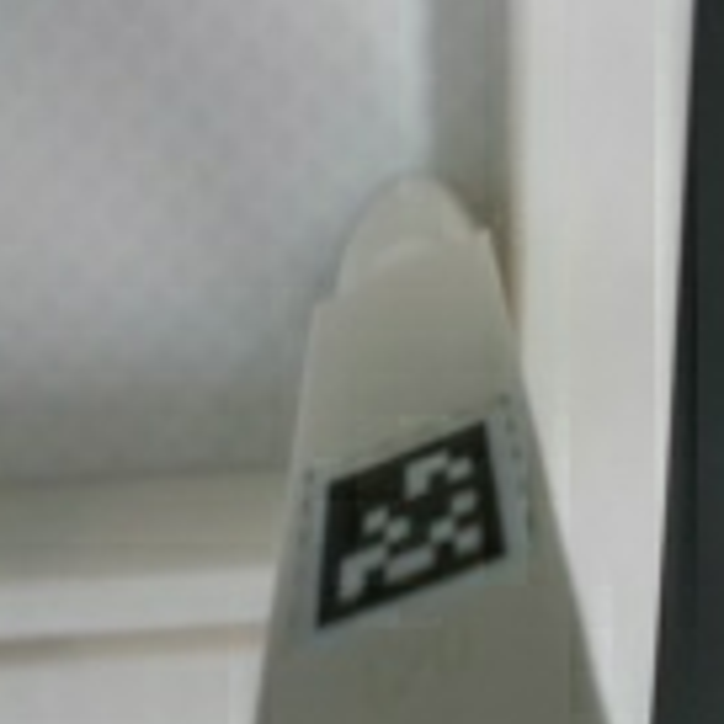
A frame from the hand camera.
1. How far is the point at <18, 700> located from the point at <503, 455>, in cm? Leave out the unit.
11.6
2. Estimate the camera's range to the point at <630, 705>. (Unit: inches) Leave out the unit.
6.4
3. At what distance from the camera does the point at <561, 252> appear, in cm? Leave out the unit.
14.6
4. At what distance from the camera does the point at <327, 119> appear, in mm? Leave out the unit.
171
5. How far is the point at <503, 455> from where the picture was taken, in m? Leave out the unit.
0.096
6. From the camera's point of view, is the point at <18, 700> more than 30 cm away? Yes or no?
No
